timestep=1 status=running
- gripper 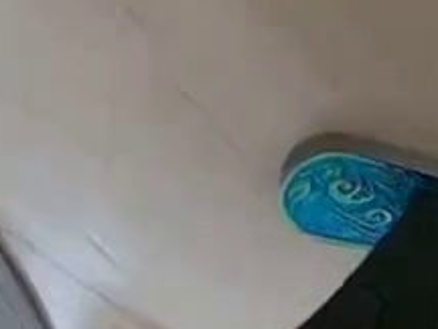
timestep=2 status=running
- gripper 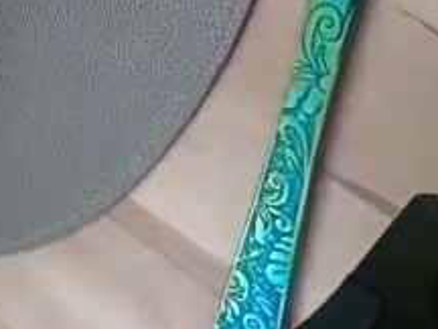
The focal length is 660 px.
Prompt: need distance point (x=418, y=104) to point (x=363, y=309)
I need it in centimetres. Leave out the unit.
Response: 7.0

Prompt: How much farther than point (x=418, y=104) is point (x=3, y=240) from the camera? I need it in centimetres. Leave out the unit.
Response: 10.3

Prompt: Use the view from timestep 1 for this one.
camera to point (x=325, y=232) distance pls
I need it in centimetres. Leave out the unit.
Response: 11.1

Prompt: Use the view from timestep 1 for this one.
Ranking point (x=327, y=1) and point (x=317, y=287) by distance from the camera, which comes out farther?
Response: point (x=317, y=287)

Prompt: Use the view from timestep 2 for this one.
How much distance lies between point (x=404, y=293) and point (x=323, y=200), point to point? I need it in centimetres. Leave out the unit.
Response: 8.2

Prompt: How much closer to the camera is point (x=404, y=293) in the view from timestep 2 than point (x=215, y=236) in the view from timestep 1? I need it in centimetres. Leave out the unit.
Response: 4.9

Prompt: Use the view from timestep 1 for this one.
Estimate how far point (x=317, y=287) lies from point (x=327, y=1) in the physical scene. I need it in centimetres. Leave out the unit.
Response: 5.8

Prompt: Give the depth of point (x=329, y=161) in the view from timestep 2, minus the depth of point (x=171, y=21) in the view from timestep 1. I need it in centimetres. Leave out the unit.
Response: 5.2

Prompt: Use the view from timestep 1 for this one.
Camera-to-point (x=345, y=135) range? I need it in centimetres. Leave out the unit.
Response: 10.0

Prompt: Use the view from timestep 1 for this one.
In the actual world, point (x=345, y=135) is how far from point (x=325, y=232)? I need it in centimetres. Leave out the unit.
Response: 2.0

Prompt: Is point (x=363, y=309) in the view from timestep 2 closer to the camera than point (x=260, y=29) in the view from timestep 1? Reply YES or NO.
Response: YES

